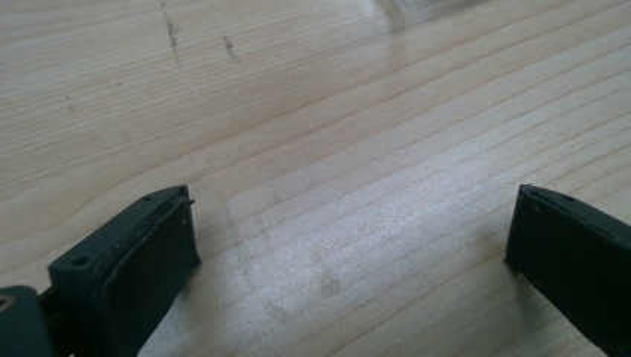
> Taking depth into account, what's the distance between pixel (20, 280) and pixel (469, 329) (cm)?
13.5 centimeters
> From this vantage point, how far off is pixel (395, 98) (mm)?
124 millimeters
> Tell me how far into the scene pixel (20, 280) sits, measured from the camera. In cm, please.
9.9 centimeters
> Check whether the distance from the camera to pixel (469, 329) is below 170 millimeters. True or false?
true
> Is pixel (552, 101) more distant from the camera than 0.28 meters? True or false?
false
